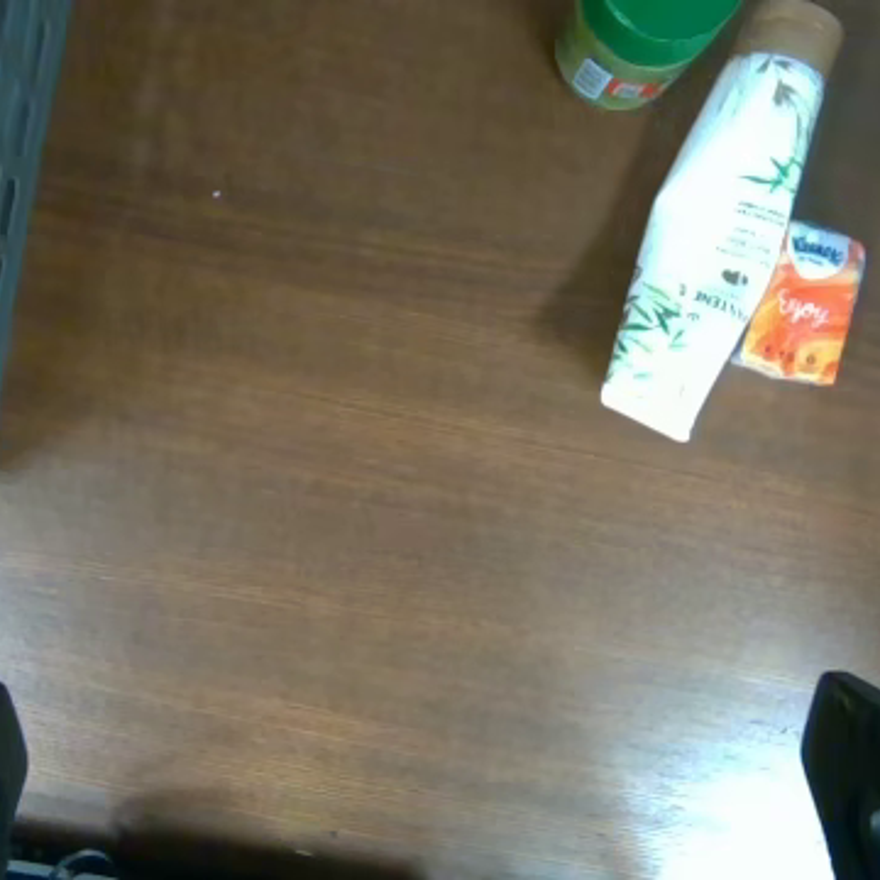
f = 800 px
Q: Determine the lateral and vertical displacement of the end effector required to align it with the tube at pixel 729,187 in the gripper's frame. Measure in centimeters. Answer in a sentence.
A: That's 15.0 cm to the right and 1.4 cm up.
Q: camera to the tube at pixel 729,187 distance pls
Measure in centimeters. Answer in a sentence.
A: It's 38.5 cm away.
